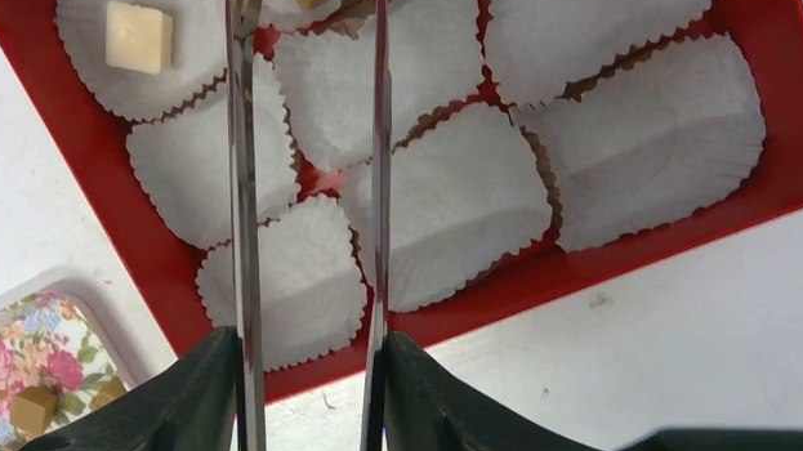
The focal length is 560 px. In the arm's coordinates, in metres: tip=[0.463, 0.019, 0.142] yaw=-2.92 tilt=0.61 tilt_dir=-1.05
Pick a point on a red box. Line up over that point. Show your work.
Red box: at (758, 12)
Going straight down, the gripper lands at: (361, 236)
Offset right in the image ≈ 0.141 m
Offset up in the image ≈ 0.091 m
Image right, in the arm's axes = (cos(yaw), sin(yaw)) = (cos(-2.92), sin(-2.92)) = (-0.976, -0.220)
Image up, in the arm's axes = (-sin(yaw), cos(yaw)) = (0.220, -0.976)
Move = offset right × image right + offset up × image up = 0.141 × (-0.976, -0.220) + 0.091 × (0.220, -0.976) = (-0.118, -0.120) m
Target = tip + move = (0.463, 0.019) + (-0.118, -0.120) = (0.345, -0.101) m
Length of the move = √((-0.118)² + (-0.120)²) = 0.168 m
Lined up before the move (within 0.02 m)? 0.168 ≥ 0.02, so no
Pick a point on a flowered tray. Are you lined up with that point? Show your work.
Flowered tray: at (36, 345)
Going straight down, the gripper lands at: (361, 236)
Offset right in the image ≈ -0.192 m
Offset up in the image ≈ -0.079 m
Image right, in the arm's axes = (cos(yaw), sin(yaw)) = (cos(-2.92), sin(-2.92)) = (-0.976, -0.220)
Image up, in the arm's axes = (-sin(yaw), cos(yaw)) = (0.220, -0.976)
Move = offset right × image right + offset up × image up = -0.192 × (-0.976, -0.220) + (-0.079) × (0.220, -0.976) = (0.170, 0.119) m
Target = tip + move = (0.463, 0.019) + (0.170, 0.119) = (0.633, 0.138) m
Length of the move = √(0.170² + 0.119²) = 0.208 m
Lined up (within 0.02 m)? 0.208 ≥ 0.02, so no
